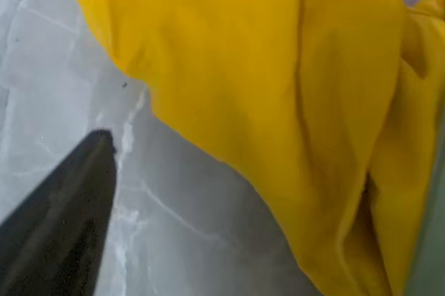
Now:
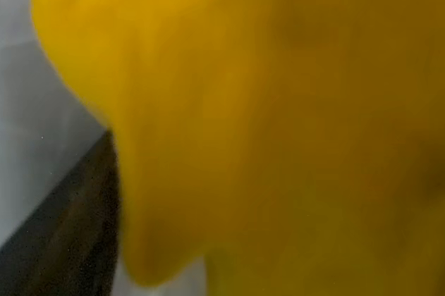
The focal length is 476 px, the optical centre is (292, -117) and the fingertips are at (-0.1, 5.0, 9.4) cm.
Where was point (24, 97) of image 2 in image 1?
[60, 7]
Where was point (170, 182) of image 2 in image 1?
[127, 20]
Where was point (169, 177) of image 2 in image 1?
[126, 19]
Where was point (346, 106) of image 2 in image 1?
out of view
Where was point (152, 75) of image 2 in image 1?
out of view
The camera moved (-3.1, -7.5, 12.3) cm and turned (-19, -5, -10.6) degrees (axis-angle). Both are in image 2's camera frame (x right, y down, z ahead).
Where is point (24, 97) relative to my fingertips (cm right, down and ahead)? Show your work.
Same point in image 1: (60, 7)
Lens distortion: small
Without the rotation = (60, 7) rotated by (19, 5, 10.6) degrees = (109, -193)
Disparity in y = -193 − 97 = -290 px
Pixels from centre = -193 − (-117) = -76 px
Depth = (focal length × move down − pixels from centre × move ahead) / disparity = (476 × (-7.5) − (-76) × 12.3) / (-290) = (-3570 − (-934.8)) / (-290) = -2635.2 / (-290) = 9.1 cm
Right of the camera ≈ -5.1 cm
Down from the camera ≈ 3.8 cm
Offset = (right, down, depth) − fingertips = (-5.1, 3.8, 9.1) − (-0.1, 5.0, 9.4) = (-5.0, -1.2, -0.3) cm
Between the fingers? no
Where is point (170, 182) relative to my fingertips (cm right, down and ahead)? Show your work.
Same point in image 1: (127, 20)
Lens distortion: small
Without the rotation = (127, 20) rotated by (19, 5, 10.6) degrees = (169, -169)
Disparity in y = -169 − 182 = -351 px
Pixels from centre = -169 − (-117) = -52 px
Depth = (focal length × move down − pixels from centre × move ahead) / disparity = (476 × (-7.5) − (-52) × 12.3) / (-351) = (-3570 − (-639.6)) / (-351) = -2930.4 / (-351) = 8.3 cm
Right of the camera ≈ -2.1 cm
Down from the camera ≈ 4.9 cm
Offset = (right, down, depth) − fingertips = (-2.1, 4.9, 8.3) − (-0.1, 5.0, 9.4) = (-2.0, -0.1, -1.1) cm
Between the fingers? maybe
